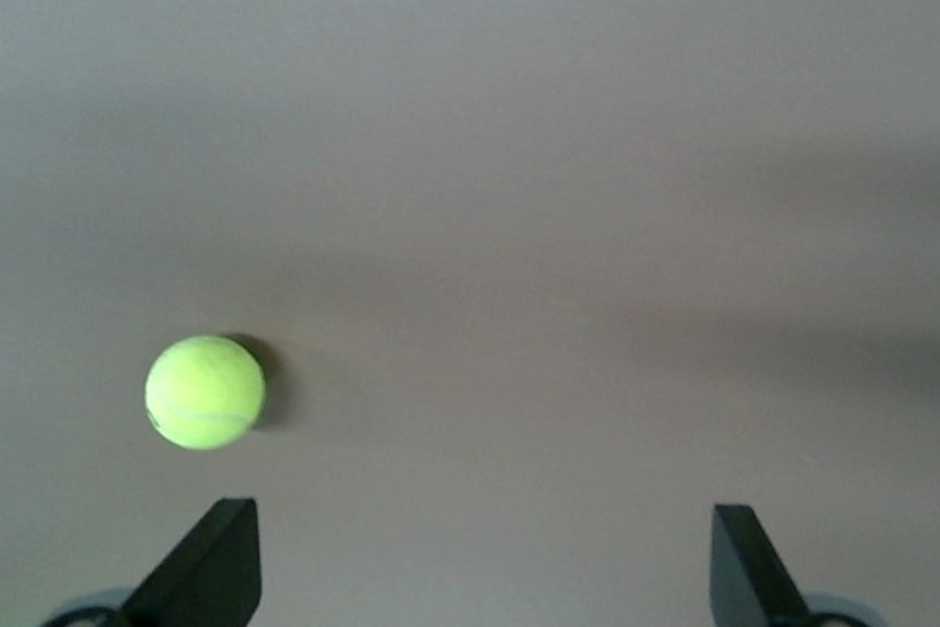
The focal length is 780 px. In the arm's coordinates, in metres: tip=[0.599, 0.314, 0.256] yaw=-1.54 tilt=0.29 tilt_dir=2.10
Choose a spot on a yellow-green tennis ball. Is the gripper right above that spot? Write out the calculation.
Yellow-green tennis ball: at (204, 388)
Where the gripper would land: (644, 234)
Offset right in the picture ≈ -0.254 m
Offset up in the picture ≈ -0.099 m
Picture right, in the arm's axes = (cos(yaw), sin(yaw)) = (cos(-1.54), sin(-1.54)) = (0.031, -1.000)
Picture up, in the arm's axes = (-sin(yaw), cos(yaw)) = (1.000, 0.031)
Move = offset right × picture right + offset up × picture up = -0.254 × (0.031, -1.000) + (-0.099) × (1.000, 0.031) = (-0.107, 0.251) m
Target = tip + move = (0.599, 0.314) + (-0.107, 0.251) = (0.492, 0.565) m
Length of the move = √((-0.107)² + 0.251²) = 0.273 m
Lined up (within 0.02 m)? 0.273 ≥ 0.02, so no
